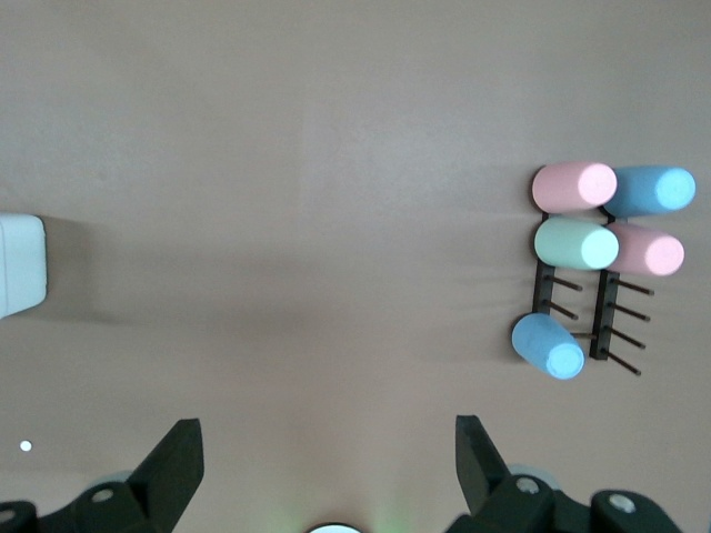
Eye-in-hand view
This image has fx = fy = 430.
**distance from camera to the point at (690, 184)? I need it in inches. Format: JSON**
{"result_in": 20.9}

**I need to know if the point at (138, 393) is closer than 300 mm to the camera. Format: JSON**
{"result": false}

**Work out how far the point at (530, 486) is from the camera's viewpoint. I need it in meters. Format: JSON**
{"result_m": 0.102}

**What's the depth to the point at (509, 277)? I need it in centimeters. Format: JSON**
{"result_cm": 68.9}

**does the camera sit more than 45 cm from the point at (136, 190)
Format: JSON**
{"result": true}

